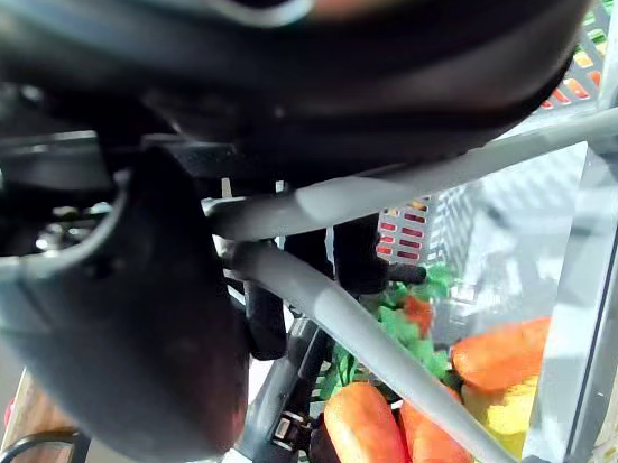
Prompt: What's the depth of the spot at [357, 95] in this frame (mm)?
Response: 47 mm

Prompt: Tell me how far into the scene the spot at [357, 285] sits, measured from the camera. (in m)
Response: 0.119 m

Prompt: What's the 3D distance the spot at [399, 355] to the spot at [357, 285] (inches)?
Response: 1.3 in

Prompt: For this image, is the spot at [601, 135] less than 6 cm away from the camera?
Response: no

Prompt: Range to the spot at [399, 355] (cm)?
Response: 9.1 cm

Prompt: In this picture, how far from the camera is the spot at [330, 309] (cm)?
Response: 7.8 cm

